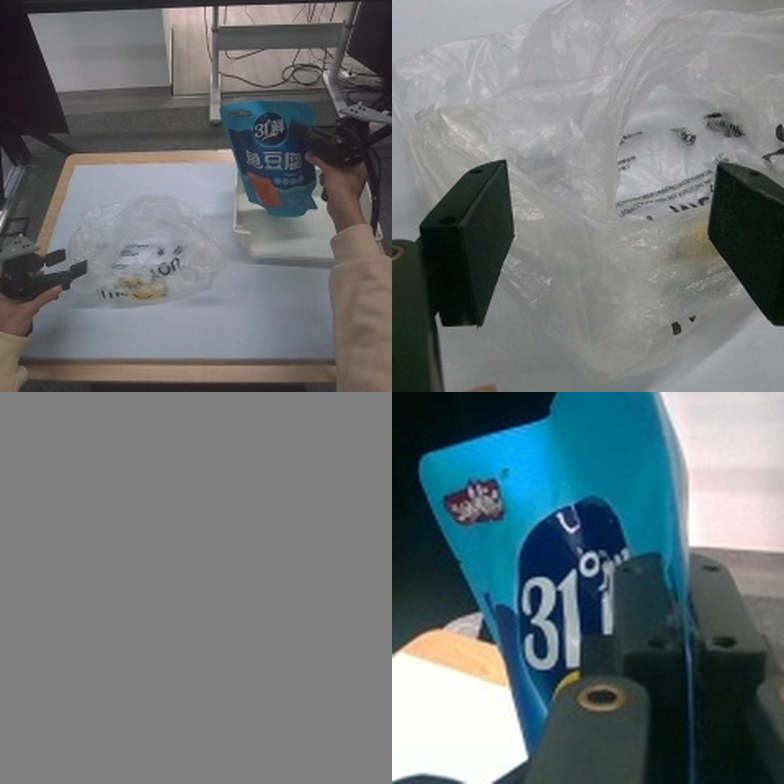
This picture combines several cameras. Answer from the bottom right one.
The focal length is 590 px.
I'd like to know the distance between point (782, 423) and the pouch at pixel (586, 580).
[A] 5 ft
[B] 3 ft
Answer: [A]
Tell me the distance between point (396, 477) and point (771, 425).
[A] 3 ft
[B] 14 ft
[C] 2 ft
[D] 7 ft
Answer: [A]
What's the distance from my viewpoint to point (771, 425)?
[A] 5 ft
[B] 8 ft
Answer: [A]
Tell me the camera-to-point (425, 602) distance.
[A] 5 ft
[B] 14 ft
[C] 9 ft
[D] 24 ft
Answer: [A]
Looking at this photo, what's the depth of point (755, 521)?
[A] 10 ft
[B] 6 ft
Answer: [B]
